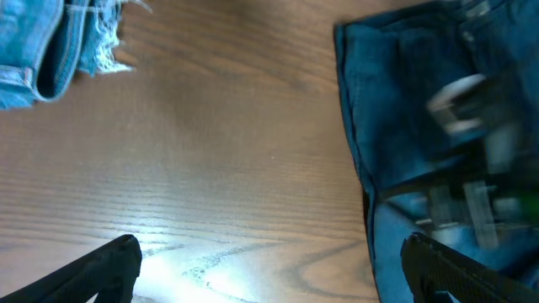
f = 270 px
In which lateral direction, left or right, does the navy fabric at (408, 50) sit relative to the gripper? right
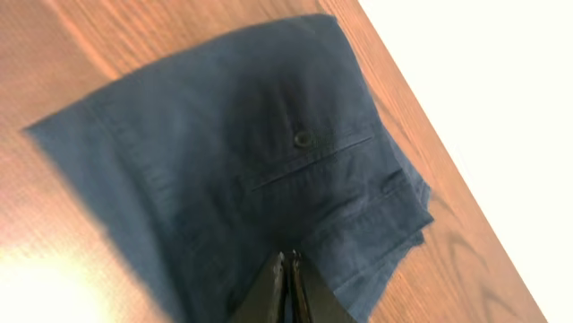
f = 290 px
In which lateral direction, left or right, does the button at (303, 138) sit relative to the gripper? right
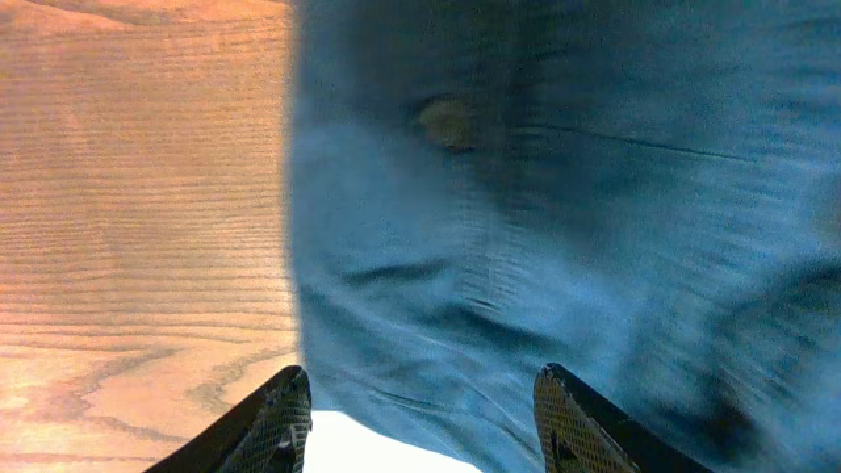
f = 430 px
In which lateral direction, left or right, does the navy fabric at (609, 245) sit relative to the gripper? right
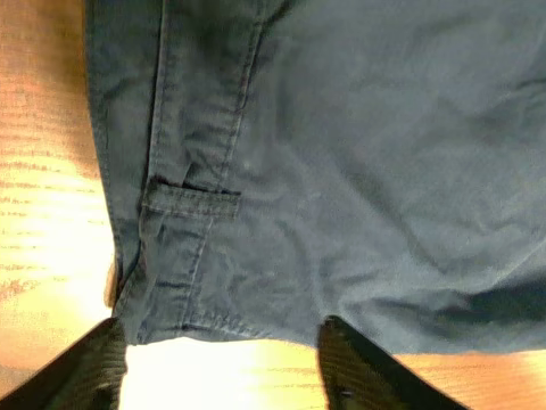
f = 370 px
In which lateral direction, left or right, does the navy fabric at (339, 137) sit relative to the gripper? right
